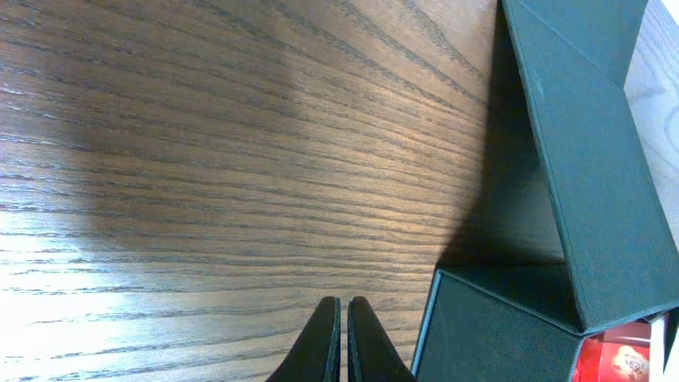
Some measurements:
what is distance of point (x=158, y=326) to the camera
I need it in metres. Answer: 0.127 m
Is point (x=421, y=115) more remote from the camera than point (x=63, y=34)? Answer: yep
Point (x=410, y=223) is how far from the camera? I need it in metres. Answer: 0.192 m
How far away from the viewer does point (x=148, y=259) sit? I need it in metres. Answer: 0.121 m
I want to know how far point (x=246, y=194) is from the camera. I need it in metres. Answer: 0.136 m
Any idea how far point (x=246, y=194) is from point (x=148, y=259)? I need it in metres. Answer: 0.041 m
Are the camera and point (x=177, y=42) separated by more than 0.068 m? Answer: yep
